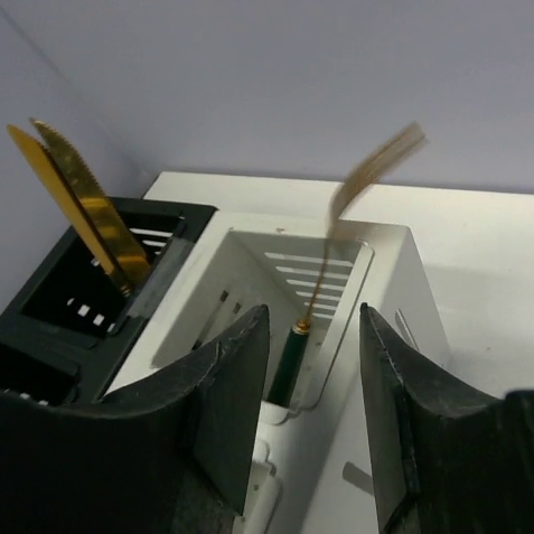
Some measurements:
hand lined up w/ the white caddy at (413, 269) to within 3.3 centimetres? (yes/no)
no
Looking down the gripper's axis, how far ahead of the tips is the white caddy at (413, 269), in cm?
3.6 centimetres
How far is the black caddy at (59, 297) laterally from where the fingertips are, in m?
0.150 metres left
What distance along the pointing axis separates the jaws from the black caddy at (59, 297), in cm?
6.3 centimetres
